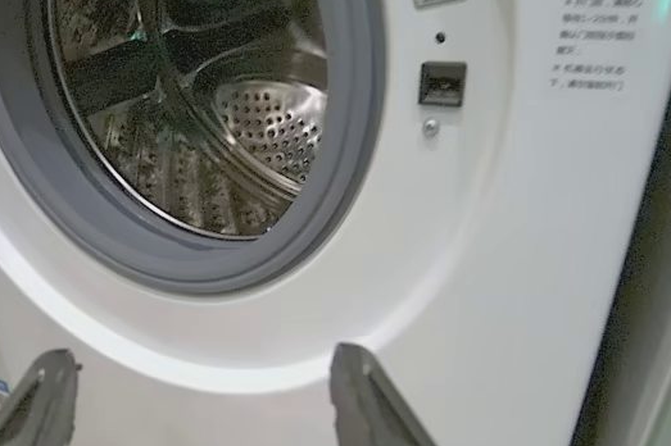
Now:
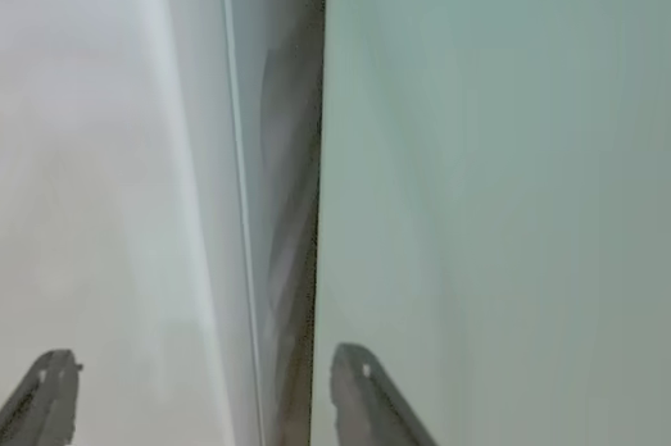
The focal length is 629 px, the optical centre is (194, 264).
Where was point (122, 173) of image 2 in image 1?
[548, 362]
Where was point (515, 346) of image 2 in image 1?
out of view
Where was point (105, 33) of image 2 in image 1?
[576, 295]
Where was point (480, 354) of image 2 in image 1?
out of view
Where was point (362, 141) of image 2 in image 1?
out of view
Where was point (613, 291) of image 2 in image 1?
out of view
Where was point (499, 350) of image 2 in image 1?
out of view
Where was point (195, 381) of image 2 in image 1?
out of view
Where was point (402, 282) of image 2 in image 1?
out of view
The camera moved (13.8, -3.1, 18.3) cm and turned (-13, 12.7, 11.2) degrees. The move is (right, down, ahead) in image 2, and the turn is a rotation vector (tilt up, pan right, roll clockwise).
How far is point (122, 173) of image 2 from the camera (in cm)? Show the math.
Same point in image 1: (548, 362)
Lens distortion: small
Corrected for the turn = (548, 362) rotated by (13, -12.7, -11.2) degrees = (381, 165)
Shift in x = 381 − 122 = 259 px
Pixels from centre = 381 − 194 = 187 px
Depth = (focal length × move right − pixels from centre × move ahead) ÷ shift = (629 × 13.8 − 187 × 18.3) ÷ 259 = (8680.2 − 3422.1) ÷ 259 = 5258.1 ÷ 259 = 20.3 cm
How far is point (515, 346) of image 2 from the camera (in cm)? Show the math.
Same point in image 1: out of view, so can't triangulate
Depth by eye ≈ 21.7 cm
